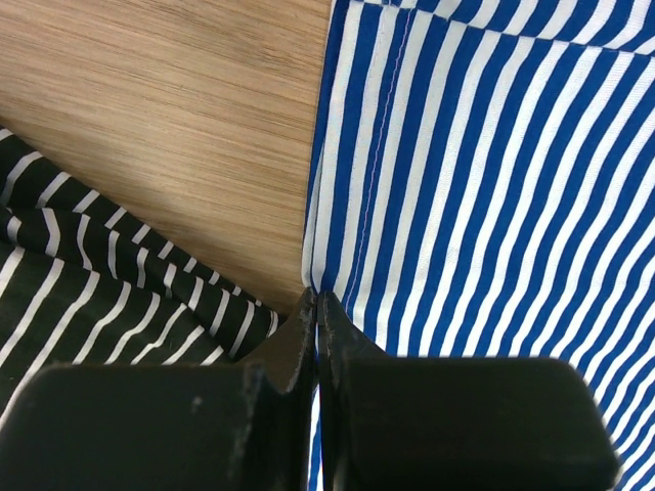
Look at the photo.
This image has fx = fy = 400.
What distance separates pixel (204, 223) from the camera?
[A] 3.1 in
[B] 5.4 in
[B]
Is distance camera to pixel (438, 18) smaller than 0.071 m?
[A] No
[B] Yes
[A]
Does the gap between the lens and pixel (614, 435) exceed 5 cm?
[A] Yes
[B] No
[B]
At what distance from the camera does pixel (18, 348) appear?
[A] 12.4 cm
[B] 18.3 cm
[A]
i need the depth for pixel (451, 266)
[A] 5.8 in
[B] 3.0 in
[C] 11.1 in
[A]
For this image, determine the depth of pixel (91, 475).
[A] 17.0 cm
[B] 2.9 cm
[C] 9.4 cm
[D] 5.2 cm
[B]
